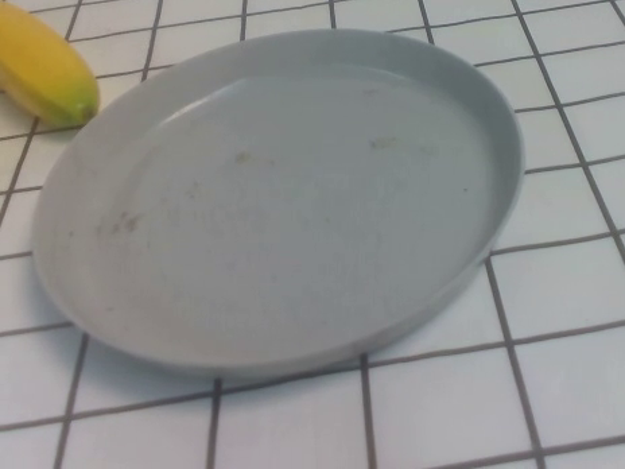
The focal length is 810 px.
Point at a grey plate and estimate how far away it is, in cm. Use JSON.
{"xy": [283, 193], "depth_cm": 34.1}
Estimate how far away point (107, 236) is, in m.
0.332
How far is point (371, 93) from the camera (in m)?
0.385
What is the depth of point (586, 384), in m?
0.264
